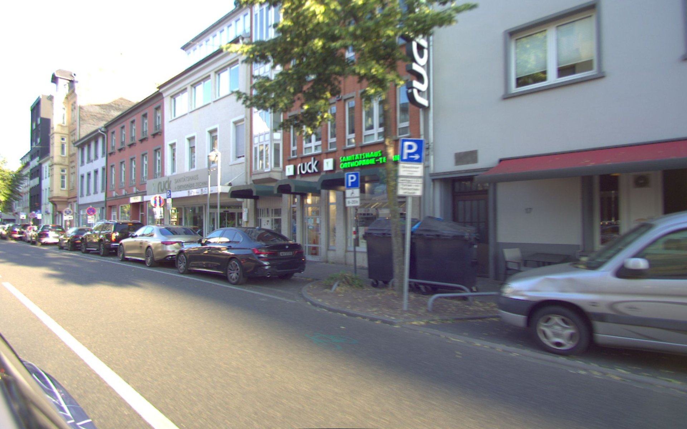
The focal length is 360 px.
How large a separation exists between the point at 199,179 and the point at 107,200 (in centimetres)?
1848

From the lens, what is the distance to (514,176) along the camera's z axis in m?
7.06

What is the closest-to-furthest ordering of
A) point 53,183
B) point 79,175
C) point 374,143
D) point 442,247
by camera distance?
point 442,247
point 374,143
point 79,175
point 53,183

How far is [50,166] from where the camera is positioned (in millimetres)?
46990

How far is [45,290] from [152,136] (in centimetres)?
1823

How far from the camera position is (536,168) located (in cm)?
680

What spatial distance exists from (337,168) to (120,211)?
2376 centimetres

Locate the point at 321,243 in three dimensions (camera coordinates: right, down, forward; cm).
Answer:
(-64, 112, 1341)

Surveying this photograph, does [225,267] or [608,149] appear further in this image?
[225,267]

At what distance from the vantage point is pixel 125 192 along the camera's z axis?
2735 centimetres

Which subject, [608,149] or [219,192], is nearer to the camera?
[608,149]

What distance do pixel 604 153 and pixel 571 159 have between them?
0.63 meters

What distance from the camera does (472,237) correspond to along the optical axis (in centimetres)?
691

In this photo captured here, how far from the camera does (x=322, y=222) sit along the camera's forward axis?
13.1 metres

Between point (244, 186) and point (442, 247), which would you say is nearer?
point (442, 247)

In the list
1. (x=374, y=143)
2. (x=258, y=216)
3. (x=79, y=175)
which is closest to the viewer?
(x=374, y=143)

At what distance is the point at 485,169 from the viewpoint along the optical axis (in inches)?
354

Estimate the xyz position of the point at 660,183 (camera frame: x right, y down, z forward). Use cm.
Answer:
(651, -57, 720)

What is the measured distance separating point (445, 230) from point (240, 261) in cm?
490

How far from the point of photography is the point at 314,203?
1561 cm

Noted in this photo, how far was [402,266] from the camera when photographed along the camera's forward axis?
26.2 ft

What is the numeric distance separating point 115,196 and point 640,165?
107ft

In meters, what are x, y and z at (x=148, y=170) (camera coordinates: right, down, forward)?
(-13.07, -2.87, 24.60)
